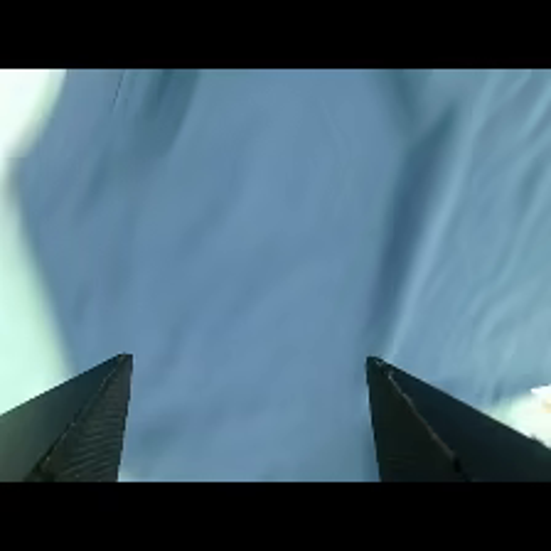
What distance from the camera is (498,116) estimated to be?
0.38m

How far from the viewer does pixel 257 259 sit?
12.80 inches

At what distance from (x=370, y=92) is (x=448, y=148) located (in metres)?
0.07

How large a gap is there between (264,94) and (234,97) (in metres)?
0.02

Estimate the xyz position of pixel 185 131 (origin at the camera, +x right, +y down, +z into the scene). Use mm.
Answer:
(-34, -74, 285)

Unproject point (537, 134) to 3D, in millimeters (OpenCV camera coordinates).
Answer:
(190, -102, 399)

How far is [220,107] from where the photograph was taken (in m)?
0.29

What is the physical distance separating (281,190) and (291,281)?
0.05 meters

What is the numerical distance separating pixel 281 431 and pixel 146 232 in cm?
16.4

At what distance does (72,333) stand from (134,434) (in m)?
0.07

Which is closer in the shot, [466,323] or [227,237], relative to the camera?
[227,237]

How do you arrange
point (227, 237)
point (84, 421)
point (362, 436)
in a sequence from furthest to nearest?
1. point (362, 436)
2. point (227, 237)
3. point (84, 421)

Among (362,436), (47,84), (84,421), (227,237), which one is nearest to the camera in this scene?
(84,421)

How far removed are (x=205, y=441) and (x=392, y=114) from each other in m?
0.22

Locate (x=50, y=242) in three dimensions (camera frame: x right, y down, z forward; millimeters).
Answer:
(-93, -19, 267)

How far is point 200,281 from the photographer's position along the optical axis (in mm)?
313

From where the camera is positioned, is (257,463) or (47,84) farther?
(257,463)

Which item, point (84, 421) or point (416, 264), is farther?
point (416, 264)

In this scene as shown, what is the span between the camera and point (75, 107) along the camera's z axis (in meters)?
0.25

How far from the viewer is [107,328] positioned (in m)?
0.29

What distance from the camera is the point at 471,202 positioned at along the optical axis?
39.1 cm

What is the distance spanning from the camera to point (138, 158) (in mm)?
276

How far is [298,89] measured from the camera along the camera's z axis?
1.006ft
